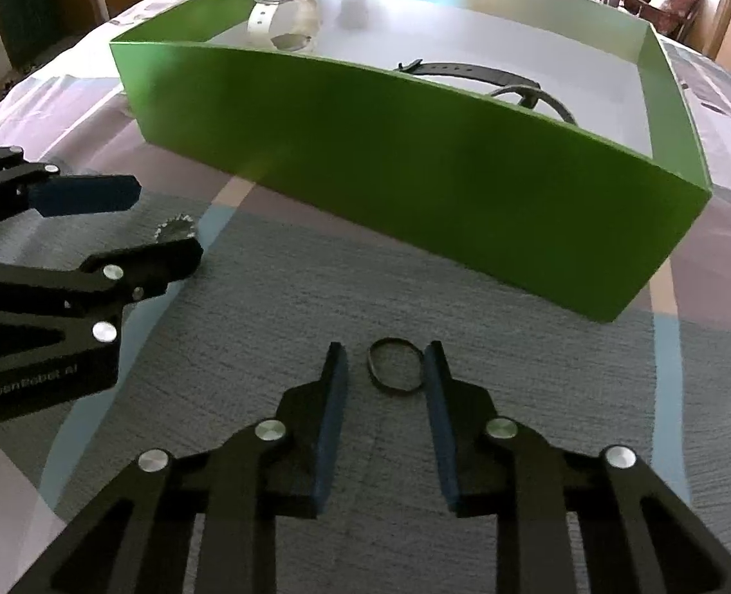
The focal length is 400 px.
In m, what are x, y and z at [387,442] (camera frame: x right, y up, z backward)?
(0.007, -0.047, -0.122)

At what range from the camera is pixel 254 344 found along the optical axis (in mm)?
141

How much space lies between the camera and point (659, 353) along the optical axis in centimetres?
13.0

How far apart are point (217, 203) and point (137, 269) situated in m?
0.069

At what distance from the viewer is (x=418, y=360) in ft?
0.448

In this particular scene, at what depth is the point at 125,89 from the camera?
175 millimetres

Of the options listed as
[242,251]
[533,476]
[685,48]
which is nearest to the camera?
[533,476]

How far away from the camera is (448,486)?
0.237 ft

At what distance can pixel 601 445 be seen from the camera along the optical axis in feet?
0.375

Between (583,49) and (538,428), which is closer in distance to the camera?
(538,428)

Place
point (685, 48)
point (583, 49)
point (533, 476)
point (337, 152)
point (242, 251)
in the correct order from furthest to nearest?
point (685, 48)
point (583, 49)
point (242, 251)
point (337, 152)
point (533, 476)

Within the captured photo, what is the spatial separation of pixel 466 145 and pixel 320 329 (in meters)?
0.081

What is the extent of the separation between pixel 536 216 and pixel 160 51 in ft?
0.568

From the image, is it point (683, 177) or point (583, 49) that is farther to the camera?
point (583, 49)

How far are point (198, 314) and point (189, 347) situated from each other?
0.048 ft

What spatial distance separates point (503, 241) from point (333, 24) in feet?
0.922

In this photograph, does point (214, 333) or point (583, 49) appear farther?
point (583, 49)

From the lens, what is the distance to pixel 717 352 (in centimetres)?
12.6

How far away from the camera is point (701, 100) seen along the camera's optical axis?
257 mm

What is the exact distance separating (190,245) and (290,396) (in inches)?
3.32

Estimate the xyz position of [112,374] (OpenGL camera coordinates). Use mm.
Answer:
(-69, -23, -92)

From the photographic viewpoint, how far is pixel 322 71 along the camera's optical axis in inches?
4.36

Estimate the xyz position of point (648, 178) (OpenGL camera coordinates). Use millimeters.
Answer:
(77, 30, -84)
